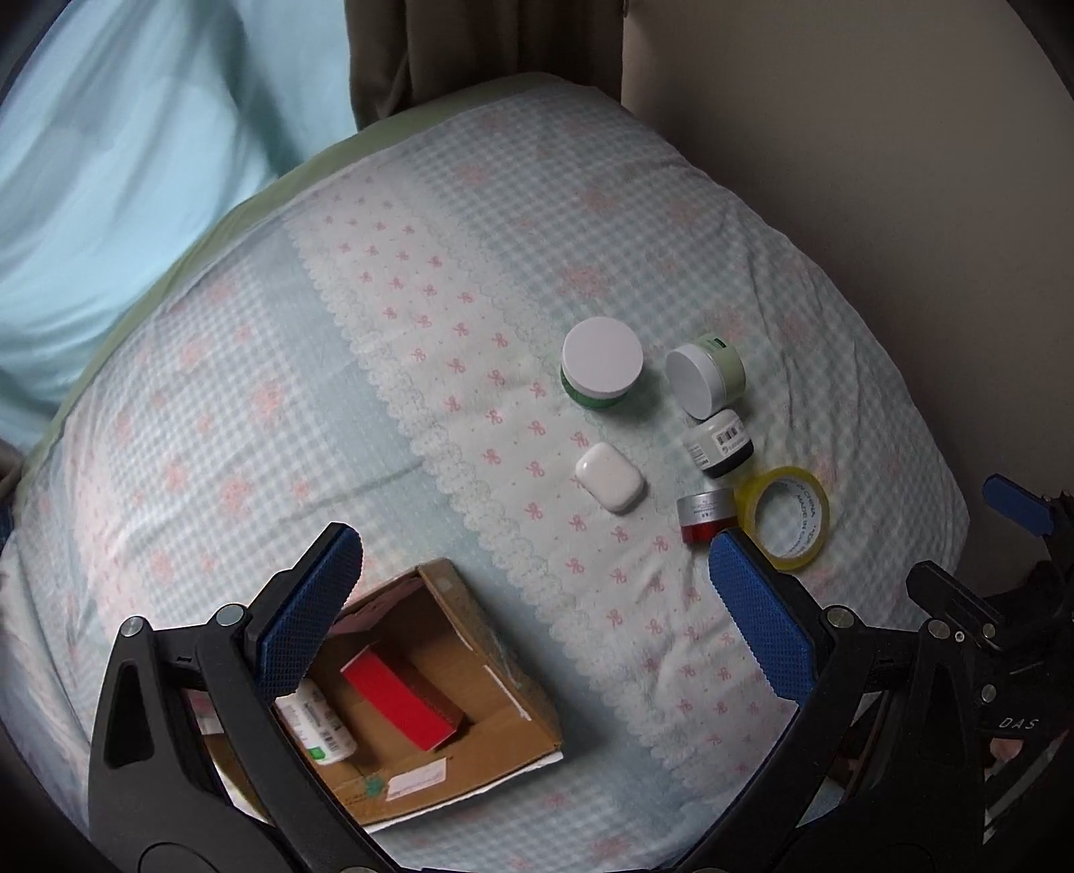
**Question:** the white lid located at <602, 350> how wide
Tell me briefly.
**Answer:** Approximately 68 mm.

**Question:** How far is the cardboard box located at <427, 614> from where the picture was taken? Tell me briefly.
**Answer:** Around 323 mm.

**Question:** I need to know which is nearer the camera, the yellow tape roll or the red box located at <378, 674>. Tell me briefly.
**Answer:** The nearer one is the red box.

